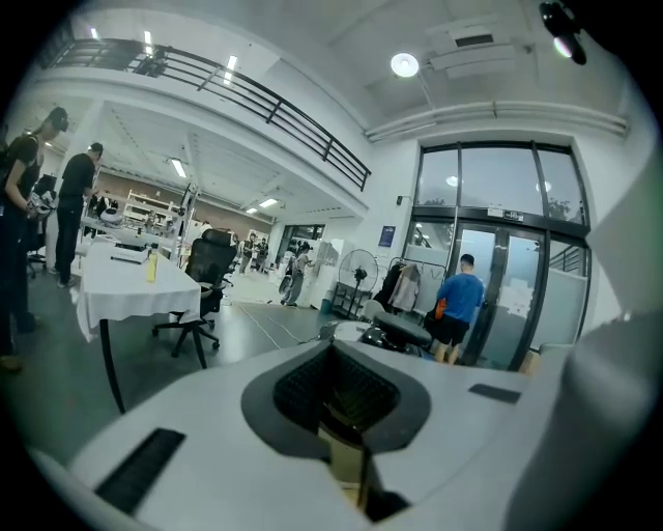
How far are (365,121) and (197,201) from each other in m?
6.052

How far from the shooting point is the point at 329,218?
4.583m

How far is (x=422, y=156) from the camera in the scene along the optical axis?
3079 millimetres

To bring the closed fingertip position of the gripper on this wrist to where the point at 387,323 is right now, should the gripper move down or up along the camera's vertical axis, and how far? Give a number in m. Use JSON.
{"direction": "down", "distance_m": 0.035}

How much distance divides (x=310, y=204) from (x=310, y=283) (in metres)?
2.314

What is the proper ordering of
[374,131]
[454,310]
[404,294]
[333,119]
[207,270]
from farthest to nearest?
[374,131] → [333,119] → [404,294] → [454,310] → [207,270]

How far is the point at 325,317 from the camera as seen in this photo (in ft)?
10.157

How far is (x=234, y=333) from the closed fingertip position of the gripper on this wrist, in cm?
197.8

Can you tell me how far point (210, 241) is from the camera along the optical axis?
1.462 metres

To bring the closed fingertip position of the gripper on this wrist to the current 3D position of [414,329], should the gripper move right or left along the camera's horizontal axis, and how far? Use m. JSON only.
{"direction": "right", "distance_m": 0.120}

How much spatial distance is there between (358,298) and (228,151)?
3.949 m

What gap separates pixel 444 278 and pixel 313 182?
9.471ft

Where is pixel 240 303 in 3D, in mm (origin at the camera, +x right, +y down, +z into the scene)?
(-1611, 702, 2578)

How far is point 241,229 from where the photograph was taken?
16.911ft

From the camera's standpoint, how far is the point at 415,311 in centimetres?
262.0

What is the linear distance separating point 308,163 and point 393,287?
2.623 meters

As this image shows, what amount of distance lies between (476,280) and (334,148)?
3509 mm

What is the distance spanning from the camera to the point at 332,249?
3.804 m

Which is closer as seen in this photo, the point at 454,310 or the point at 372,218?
the point at 454,310

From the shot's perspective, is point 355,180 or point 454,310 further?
point 355,180

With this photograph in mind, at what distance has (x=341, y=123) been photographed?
117.51 inches

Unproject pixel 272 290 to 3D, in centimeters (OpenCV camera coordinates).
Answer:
(-164.7, 76.1, 436.0)

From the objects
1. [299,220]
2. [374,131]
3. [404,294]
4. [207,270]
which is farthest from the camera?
[299,220]

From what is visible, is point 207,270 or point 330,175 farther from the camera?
point 330,175

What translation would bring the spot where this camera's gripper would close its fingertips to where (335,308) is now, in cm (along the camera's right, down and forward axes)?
(11.2, 93.9, 334.9)

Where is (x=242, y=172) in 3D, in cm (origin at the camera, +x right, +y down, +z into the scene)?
(-205.6, -218.3, 312.1)

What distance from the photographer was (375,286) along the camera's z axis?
3.114 metres
